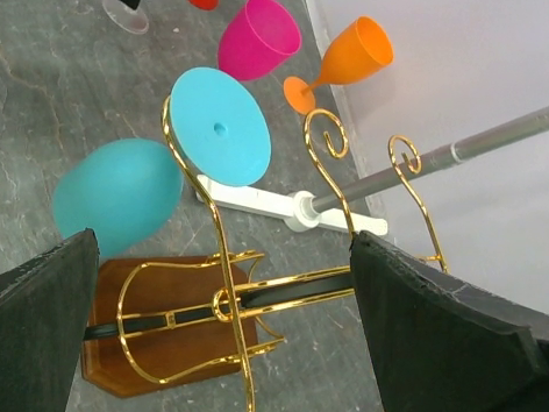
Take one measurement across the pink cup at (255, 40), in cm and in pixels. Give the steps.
Actual size ≈ 7.5 cm
Endpoints: (232, 22), (282, 62)
Size in pixels = sqrt((282 - 232)^2 + (62 - 22)^2) = 64 px
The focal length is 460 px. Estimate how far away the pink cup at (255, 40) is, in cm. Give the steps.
Depth = focal length * actual size / size in pixels = 460 * 7.5 / 64 = 53.9 cm
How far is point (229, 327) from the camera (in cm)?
53.2
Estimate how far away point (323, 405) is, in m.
0.591
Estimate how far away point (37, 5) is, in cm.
55.5
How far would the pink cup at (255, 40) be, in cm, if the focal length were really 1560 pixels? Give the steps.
Depth = focal length * actual size / size in pixels = 1560 * 7.5 / 64 = 182.8 cm
